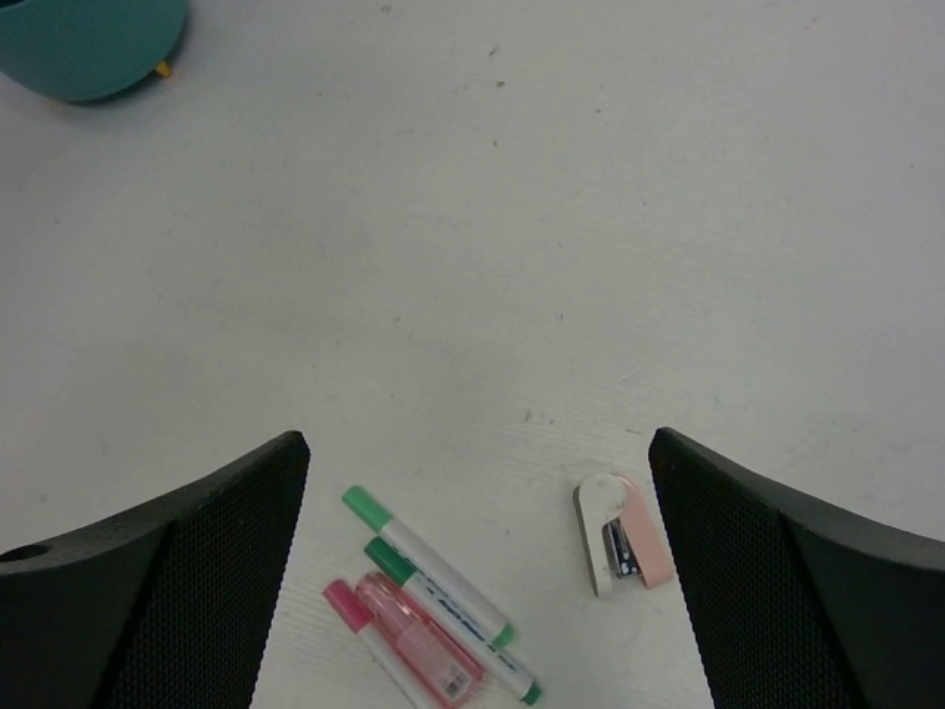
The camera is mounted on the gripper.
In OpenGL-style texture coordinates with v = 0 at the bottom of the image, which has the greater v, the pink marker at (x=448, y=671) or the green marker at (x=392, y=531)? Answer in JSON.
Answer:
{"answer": "the green marker"}
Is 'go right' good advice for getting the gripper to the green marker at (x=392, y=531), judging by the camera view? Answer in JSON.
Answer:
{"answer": "no"}
